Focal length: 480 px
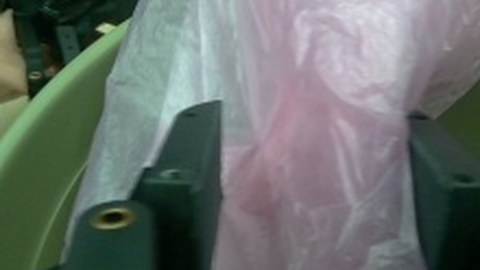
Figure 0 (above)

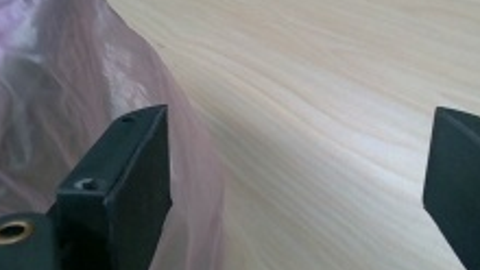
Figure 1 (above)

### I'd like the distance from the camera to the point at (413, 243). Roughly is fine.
265 millimeters

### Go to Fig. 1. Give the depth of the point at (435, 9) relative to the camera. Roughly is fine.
372 millimeters

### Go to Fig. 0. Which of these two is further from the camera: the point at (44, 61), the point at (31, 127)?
the point at (44, 61)

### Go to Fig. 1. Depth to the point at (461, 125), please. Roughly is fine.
90 millimeters

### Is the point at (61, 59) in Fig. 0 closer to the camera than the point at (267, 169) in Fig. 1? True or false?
true

